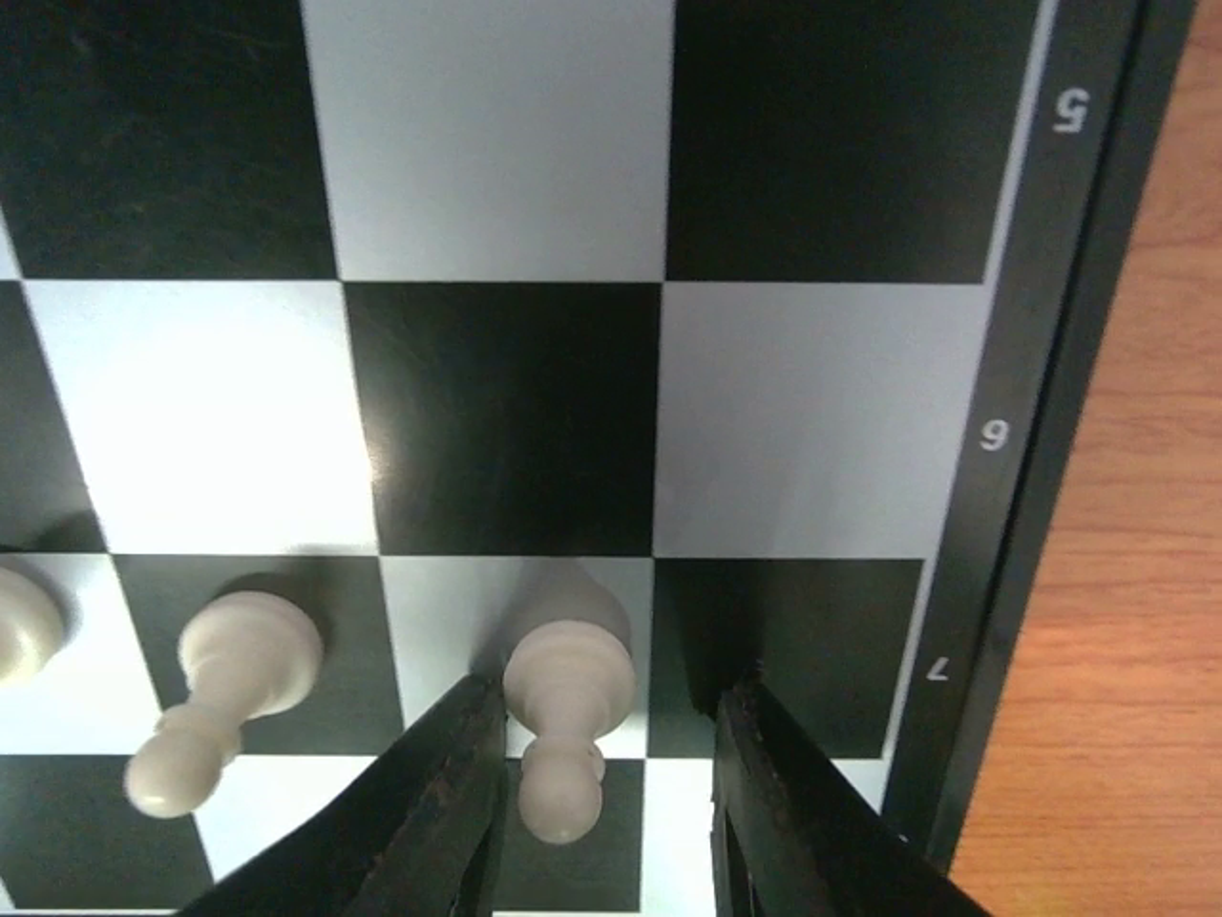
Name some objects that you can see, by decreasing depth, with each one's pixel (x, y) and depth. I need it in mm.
white chess pawn: [31, 625], 85 mm
white chess pawn: [245, 656], 83 mm
white chess pawn: [571, 682], 83 mm
black and white chessboard: [379, 316], 75 mm

